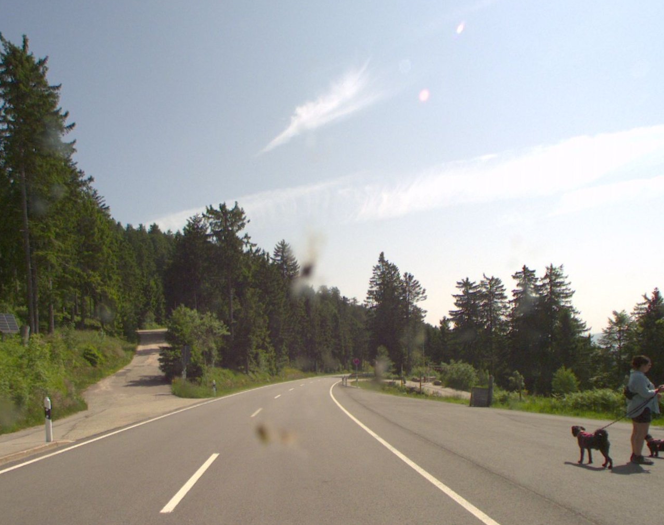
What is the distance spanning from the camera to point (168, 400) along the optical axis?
1095 inches

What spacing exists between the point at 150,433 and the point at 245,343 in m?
45.3

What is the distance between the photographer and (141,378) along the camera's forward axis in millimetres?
37994

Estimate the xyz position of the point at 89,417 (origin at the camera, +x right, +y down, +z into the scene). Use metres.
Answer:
(-9.58, 5.88, 18.31)

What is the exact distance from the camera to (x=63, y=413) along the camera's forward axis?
1842 centimetres

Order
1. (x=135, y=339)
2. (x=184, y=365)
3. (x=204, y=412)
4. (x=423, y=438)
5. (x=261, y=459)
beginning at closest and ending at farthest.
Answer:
(x=261, y=459)
(x=423, y=438)
(x=204, y=412)
(x=184, y=365)
(x=135, y=339)

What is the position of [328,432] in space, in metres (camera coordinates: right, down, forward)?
(-0.10, 4.16, 12.21)

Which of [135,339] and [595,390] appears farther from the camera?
[595,390]

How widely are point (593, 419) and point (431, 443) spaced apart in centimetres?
1030

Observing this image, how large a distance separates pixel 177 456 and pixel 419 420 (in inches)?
346

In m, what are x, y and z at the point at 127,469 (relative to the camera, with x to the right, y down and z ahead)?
(-3.32, 3.25, 7.43)

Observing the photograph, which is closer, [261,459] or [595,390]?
[261,459]

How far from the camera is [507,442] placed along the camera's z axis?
34.8 feet

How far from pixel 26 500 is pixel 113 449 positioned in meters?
4.27

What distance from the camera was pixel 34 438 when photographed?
11802 millimetres

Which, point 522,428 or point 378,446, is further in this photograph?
point 522,428

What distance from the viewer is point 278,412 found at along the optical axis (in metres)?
18.2

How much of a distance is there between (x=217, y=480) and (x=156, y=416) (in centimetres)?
1223

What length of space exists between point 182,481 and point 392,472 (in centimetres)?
306

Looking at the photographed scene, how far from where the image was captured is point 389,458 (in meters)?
8.45

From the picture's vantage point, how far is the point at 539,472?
742cm

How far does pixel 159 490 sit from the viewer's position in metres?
5.96

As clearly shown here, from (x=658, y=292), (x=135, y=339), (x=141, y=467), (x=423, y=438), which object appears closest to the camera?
(x=141, y=467)
